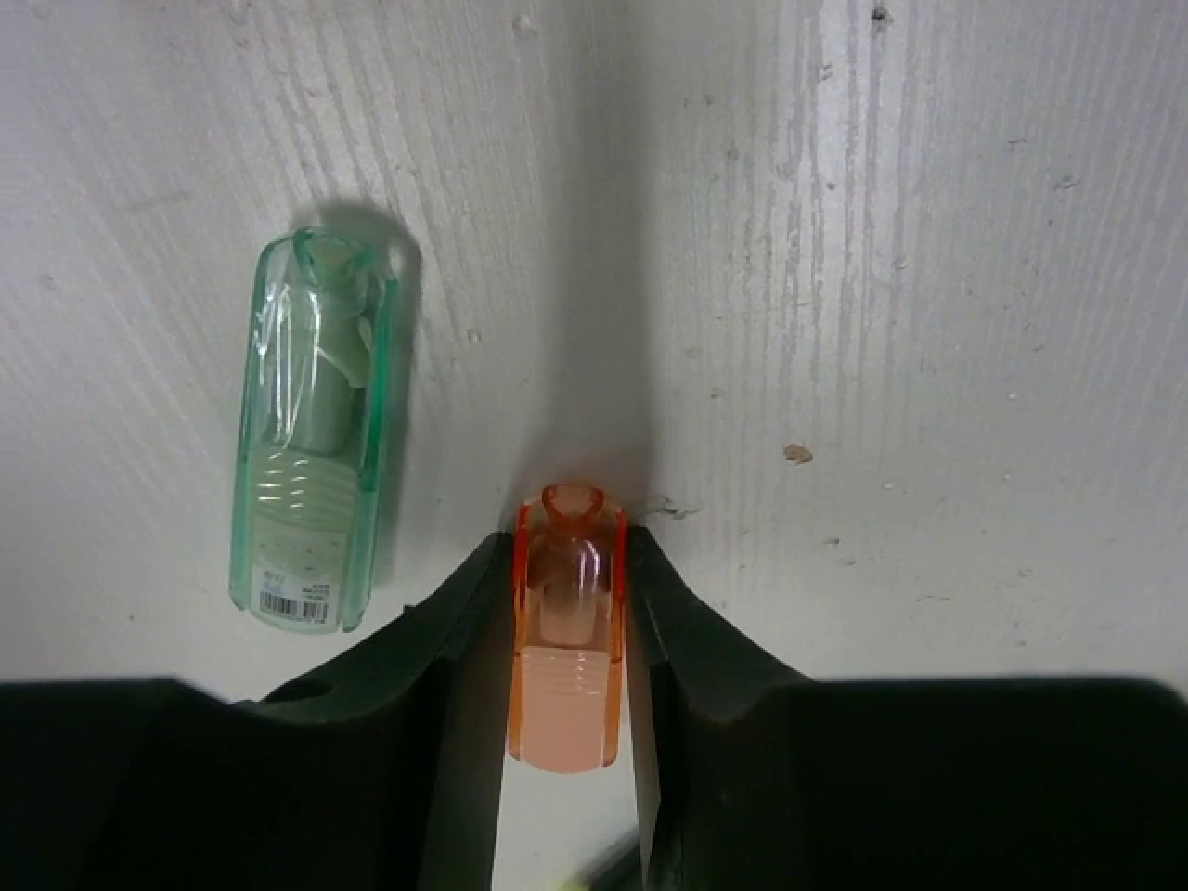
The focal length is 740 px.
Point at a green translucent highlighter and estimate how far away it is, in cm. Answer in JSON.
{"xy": [323, 301], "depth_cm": 11.0}
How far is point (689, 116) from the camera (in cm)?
10.0
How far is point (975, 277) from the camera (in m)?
0.113
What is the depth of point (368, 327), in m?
0.114
